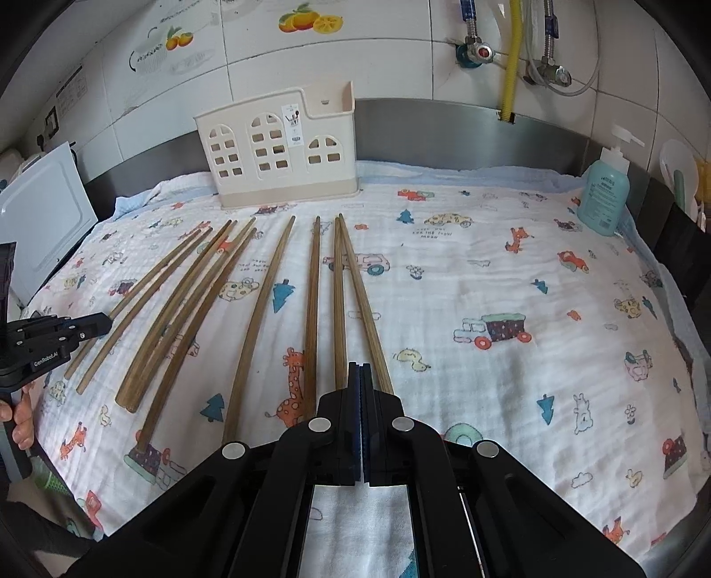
The distance of the bench at (445, 125) from point (230, 361) is about 42 centimeters.
Along the camera's viewing axis, the bench at (445, 125) is 34 centimeters out.
In this photo, of point (584, 301) and point (572, 263), the more distant one is point (572, 263).
The camera's distance to point (230, 361) is greater than its distance to point (516, 389) by 3 centimeters.
The range from the camera to point (565, 216) is 28 centimeters.
Relative to the camera, point (318, 244) sits at a depth of 24 centimeters.
From the viewpoint of this photo, point (322, 105) is 28 centimeters away.
